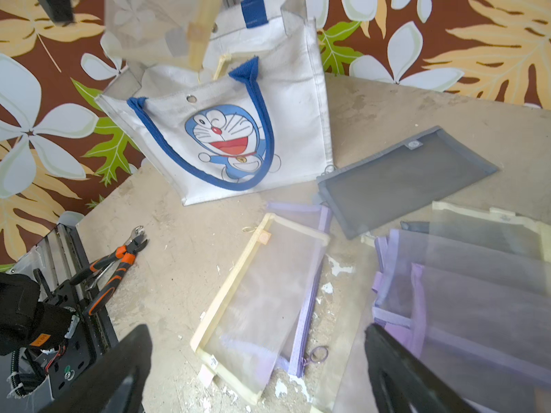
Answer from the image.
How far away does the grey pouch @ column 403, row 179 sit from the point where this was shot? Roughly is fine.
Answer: The depth of the grey pouch @ column 403, row 179 is 39 centimetres.
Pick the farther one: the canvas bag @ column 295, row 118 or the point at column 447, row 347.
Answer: In terms of distance to the camera, between the canvas bag @ column 295, row 118 and the point at column 447, row 347 the larger belongs to the canvas bag @ column 295, row 118.
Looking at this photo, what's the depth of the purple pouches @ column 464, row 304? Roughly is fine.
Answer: The distance between the lens and the purple pouches @ column 464, row 304 is 25 centimetres.
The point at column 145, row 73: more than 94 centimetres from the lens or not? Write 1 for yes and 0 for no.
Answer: 0
